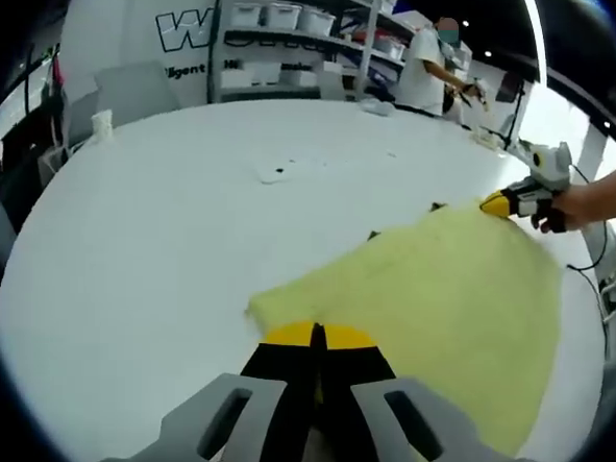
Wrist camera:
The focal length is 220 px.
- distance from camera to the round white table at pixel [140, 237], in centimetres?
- about 15.9 cm
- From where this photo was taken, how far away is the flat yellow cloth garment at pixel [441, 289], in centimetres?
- about 14.9 cm
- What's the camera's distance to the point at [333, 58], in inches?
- about 85.3 in
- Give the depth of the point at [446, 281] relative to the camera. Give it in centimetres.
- about 15.5 cm
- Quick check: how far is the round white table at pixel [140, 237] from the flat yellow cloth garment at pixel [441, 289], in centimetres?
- about 26.1 cm
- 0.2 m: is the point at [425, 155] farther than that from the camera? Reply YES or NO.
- YES
